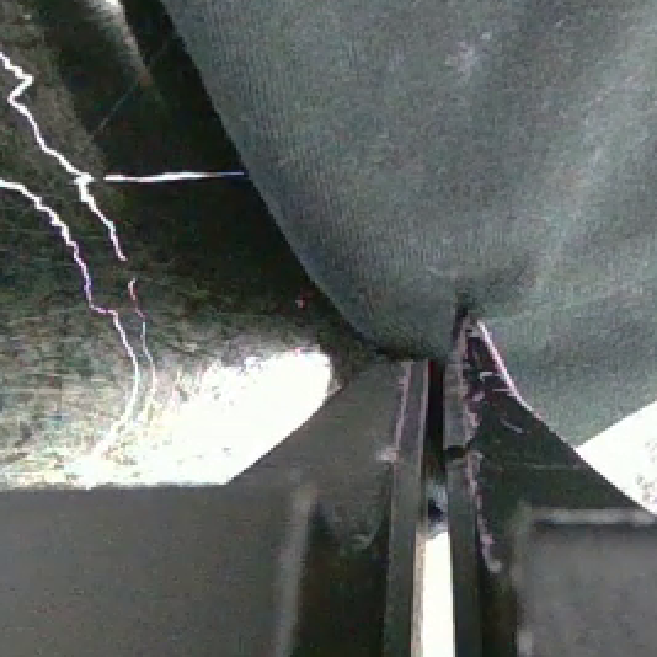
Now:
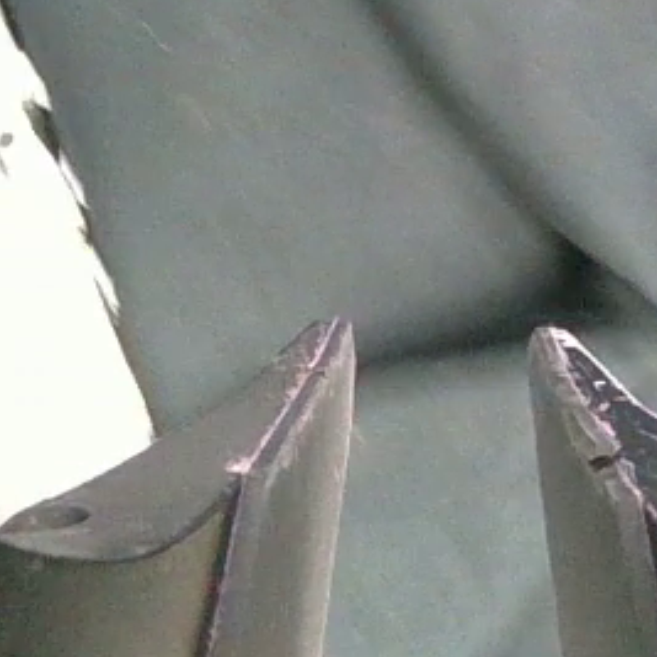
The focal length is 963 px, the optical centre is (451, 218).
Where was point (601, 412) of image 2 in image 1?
on the gripper
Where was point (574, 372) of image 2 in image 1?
on the gripper
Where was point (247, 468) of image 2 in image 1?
on the gripper
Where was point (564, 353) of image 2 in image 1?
on the gripper
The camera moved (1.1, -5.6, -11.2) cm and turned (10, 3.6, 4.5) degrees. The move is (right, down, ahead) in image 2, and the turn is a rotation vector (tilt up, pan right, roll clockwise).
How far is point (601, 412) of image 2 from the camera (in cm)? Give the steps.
Same point in image 1: it moves with the camera, so can't triangulate
Estimated depth ≈ 10.3 cm
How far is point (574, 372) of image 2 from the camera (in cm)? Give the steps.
Same point in image 1: it moves with the camera, so can't triangulate
Estimated depth ≈ 11.6 cm
